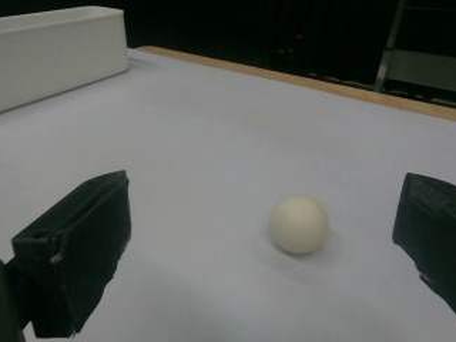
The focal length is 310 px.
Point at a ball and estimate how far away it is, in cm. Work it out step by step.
Location: (298, 223)
Endpoints: (268, 225), (328, 225)
Span in pixels = 328 - 268 = 60 px
Physical span ~ 4.0 cm
Distance from the camera = focal length * physical span / span in pixels = 310 * 4.0 / 60 = 20.7 cm
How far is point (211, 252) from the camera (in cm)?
22.4
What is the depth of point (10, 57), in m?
0.382
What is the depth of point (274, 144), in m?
0.345
